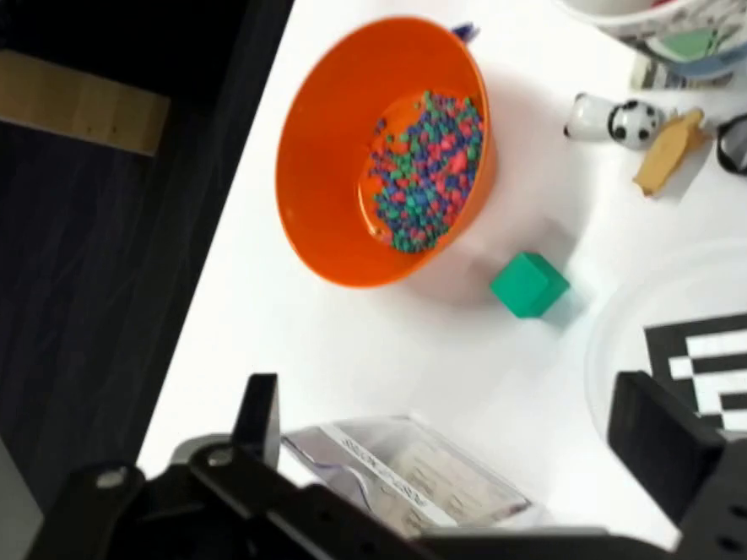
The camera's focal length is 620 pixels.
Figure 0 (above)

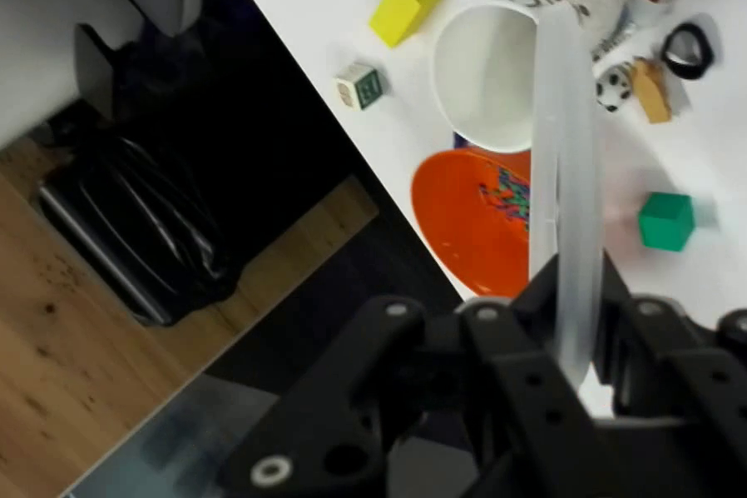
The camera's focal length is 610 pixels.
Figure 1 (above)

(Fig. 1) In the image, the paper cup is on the right.
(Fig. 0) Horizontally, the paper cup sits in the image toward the right.
